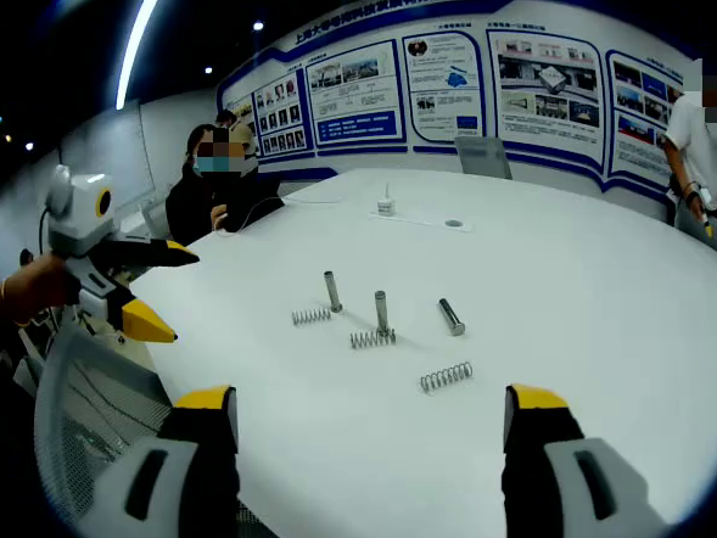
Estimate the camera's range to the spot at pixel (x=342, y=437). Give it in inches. 7.6 inches.
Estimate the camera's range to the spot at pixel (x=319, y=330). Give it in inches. 12.5 inches.
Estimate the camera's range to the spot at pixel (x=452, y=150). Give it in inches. 79.0 inches.
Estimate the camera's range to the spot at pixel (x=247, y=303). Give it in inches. 15.2 inches.
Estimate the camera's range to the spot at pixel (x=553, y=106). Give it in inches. 48.5 inches.
